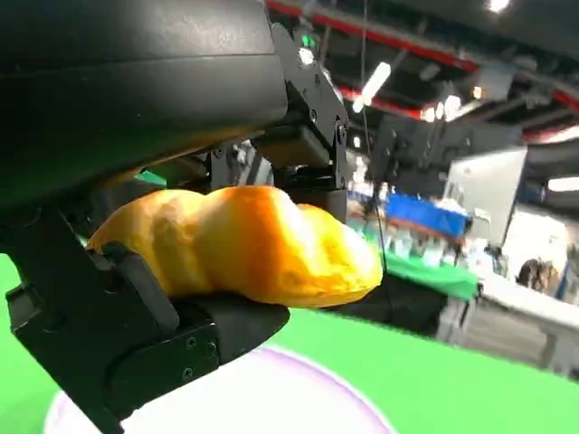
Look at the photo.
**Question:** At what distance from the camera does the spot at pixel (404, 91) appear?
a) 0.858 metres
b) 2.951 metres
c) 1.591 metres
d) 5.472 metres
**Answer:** d

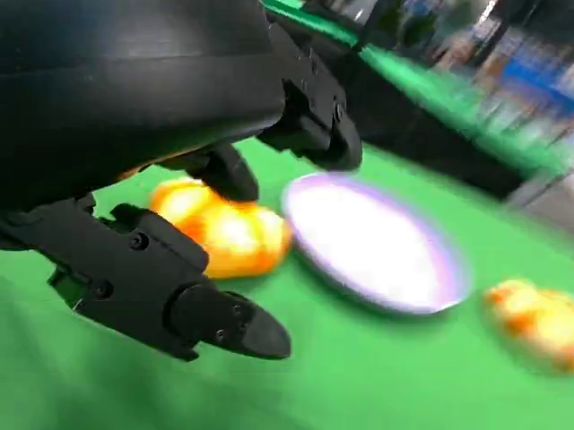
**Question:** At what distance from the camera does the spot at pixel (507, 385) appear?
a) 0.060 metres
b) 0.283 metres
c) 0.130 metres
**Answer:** b

